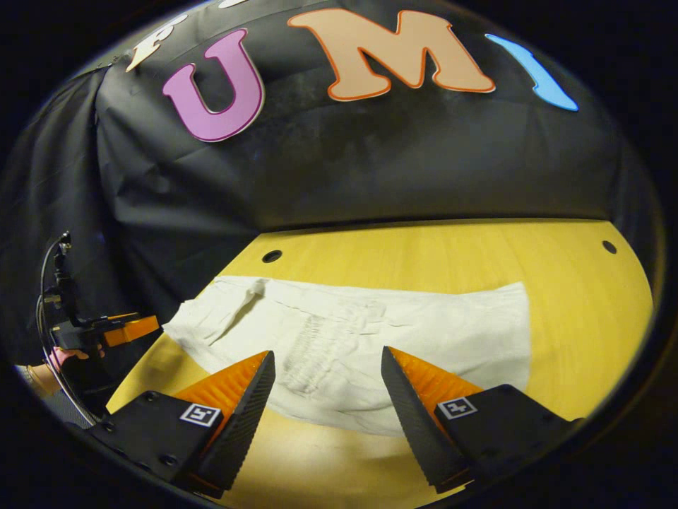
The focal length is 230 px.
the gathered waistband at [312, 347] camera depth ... 285 mm
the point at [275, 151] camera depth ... 416 mm
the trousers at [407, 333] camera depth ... 281 mm
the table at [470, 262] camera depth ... 376 mm
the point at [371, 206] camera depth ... 486 mm
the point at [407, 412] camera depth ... 86 mm
